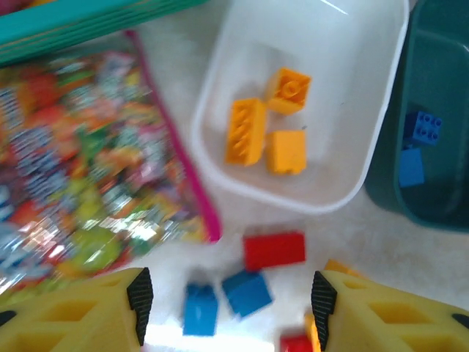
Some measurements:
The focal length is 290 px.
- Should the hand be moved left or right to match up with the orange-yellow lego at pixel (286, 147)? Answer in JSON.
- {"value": "right"}
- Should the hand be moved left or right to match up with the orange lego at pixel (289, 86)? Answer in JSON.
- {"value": "right"}
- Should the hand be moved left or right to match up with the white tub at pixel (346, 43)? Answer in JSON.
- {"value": "right"}
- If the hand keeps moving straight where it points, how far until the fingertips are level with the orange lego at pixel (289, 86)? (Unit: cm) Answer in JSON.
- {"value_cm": 21.5}
